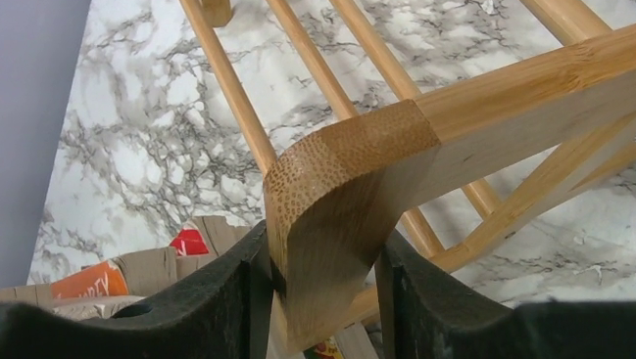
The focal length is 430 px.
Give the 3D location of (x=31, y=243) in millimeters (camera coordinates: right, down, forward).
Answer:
(-455, 101, 701)

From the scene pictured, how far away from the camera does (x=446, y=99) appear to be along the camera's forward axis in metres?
0.085

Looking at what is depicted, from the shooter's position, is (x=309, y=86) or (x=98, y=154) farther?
(x=98, y=154)

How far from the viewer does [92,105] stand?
0.609 meters

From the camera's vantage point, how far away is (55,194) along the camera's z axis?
2.128 ft

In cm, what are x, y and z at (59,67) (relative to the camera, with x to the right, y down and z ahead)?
(-39.7, -17.2, 67.2)

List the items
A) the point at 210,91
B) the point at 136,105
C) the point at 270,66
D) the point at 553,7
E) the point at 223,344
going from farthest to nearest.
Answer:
the point at 136,105
the point at 210,91
the point at 270,66
the point at 553,7
the point at 223,344

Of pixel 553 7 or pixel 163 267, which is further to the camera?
pixel 163 267

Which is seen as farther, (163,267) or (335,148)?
(163,267)

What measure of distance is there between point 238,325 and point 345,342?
0.208 metres

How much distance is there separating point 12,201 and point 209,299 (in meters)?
0.735

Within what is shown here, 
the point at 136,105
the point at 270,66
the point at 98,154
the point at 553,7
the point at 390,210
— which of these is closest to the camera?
the point at 390,210

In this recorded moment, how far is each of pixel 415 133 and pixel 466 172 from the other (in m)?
0.028

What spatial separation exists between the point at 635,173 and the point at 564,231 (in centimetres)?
5.2

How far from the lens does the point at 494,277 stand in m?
0.279

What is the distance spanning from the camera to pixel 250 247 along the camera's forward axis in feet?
0.373

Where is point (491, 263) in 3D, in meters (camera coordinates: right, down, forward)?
(0.118, 0.057, 0.281)

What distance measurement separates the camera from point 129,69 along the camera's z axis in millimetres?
563

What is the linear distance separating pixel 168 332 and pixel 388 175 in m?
0.049

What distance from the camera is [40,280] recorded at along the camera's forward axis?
64.9cm

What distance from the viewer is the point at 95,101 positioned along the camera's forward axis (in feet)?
1.988

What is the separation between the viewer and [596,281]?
0.803ft

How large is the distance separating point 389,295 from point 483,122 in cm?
4.6
